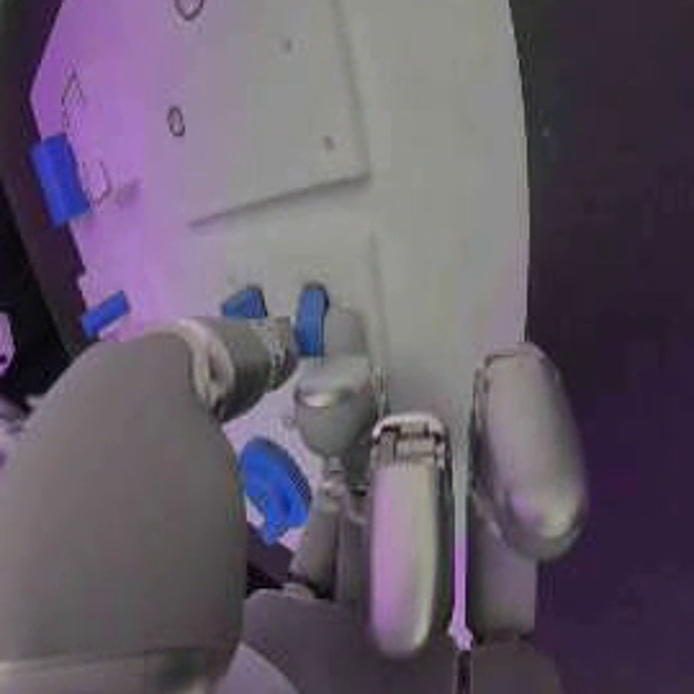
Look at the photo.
[request] what is distance of the surface at (x=415, y=116) to the camera
Use millimeters.
[reply] 105 mm.
[request] Estimate how far from the lens the surface at (x=376, y=206) is. Use millimeters.
[reply] 124 mm.
[request] What is the range offset of the surface at (x=116, y=188) behind the surface at (x=363, y=206)? Use millimeters.
[reply] 52 mm.
[request] How far from the surface at (x=170, y=34) is the surface at (x=415, y=116)? Use millimeters.
[reply] 113 mm.
[request] The surface at (x=101, y=32) is further than the surface at (x=170, y=34) by how much? Use millimeters.
[reply] 21 mm.
[request] So how far away from us is the surface at (x=224, y=271) in this picture? Use millimeters.
[reply] 176 mm.
[request] What is the true 3D distance from the surface at (x=116, y=188) to the surface at (x=224, y=271)? Use millimeters.
[reply] 91 mm.
